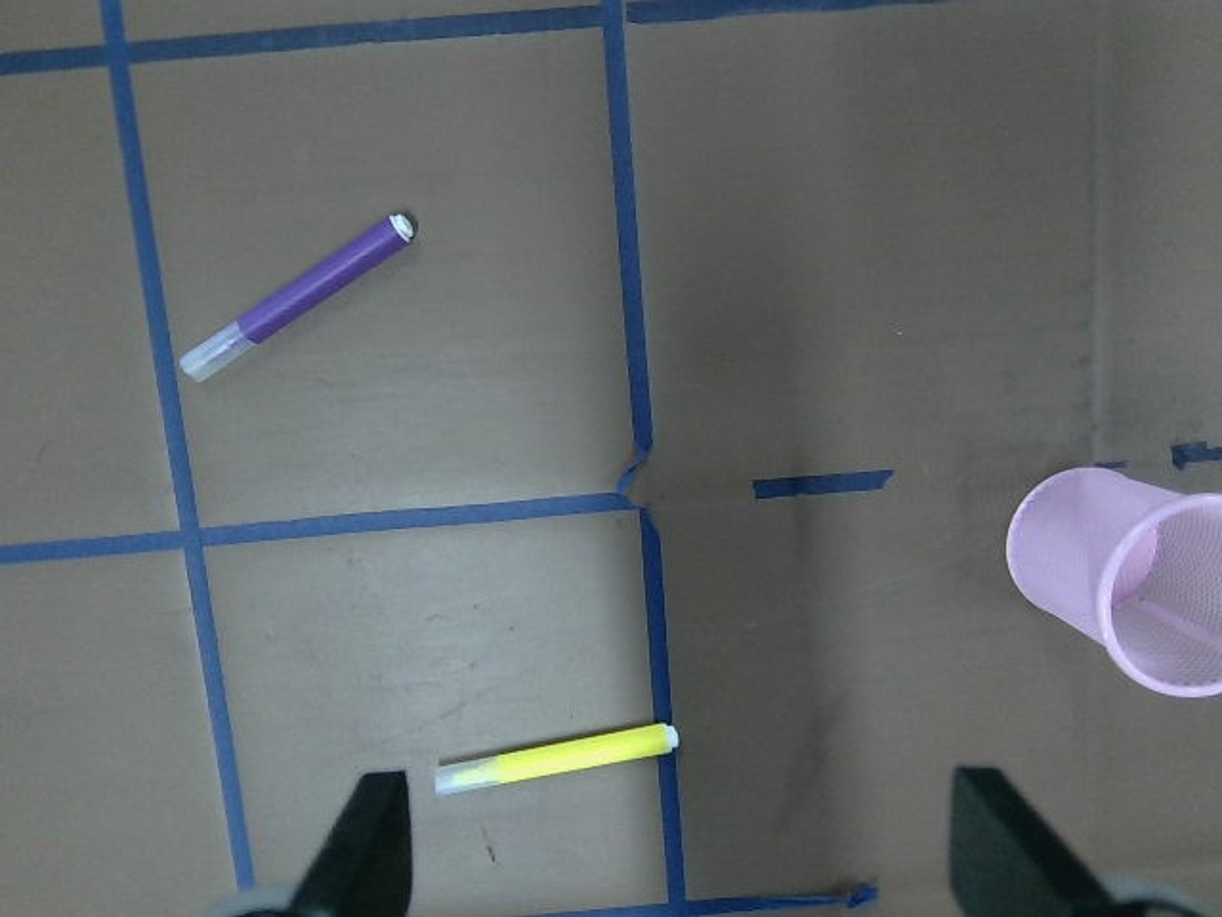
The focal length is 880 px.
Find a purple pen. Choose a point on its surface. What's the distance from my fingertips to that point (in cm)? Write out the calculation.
Where the fingertips would meet: at (683, 779), depth: about 16.0 cm
Purple pen: at (392, 234), depth: about 43.1 cm
Forward = object depth - fingertip depth = 43.1 - 16.0 = 27.1 cm
Right of the fingertips: about -12.2 cm
Down from the fingertips: about -16.8 cm
Straight-line distance = sqrt(forward^2 + right^2 + down^2) = sqrt(27.1^2 + (-12.2)^2 + (-16.8)^2) = 34.1 cm
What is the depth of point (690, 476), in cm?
46.2
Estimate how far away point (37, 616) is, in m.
0.47
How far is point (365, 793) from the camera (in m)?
0.14
